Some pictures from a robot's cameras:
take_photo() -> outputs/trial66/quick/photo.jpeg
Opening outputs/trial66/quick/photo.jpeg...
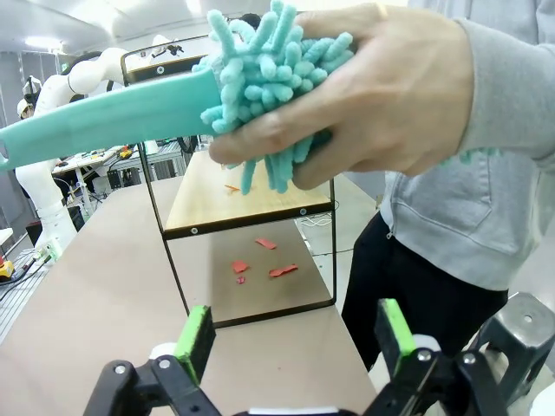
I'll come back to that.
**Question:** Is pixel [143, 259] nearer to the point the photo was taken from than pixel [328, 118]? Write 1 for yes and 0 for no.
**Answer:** 0

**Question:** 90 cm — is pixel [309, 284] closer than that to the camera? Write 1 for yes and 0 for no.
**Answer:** 1

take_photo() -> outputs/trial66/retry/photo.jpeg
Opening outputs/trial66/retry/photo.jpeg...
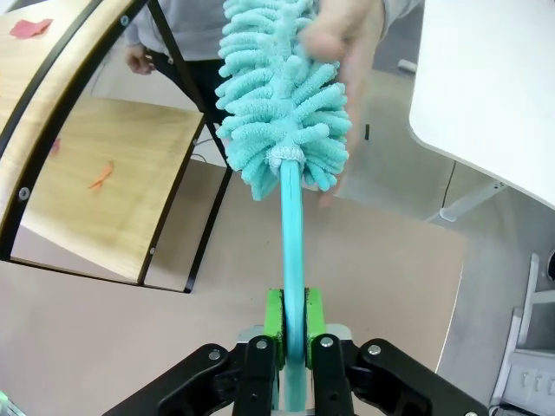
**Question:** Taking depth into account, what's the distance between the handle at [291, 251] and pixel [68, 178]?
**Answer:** 36.4 cm

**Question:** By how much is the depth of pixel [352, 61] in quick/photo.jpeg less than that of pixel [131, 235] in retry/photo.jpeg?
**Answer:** 20.2 cm

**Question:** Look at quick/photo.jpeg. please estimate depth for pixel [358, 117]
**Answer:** 12.6 cm

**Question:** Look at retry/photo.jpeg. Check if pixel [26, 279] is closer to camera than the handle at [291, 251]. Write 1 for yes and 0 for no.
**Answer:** 0

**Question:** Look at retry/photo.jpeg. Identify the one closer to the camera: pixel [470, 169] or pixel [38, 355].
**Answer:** pixel [38, 355]

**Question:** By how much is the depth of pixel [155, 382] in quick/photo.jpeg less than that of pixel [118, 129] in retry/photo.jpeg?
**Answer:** 27.8 cm

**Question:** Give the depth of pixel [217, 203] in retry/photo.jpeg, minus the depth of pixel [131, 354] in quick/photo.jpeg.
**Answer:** 9.9 cm

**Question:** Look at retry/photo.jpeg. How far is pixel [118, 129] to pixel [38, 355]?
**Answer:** 49.5 cm

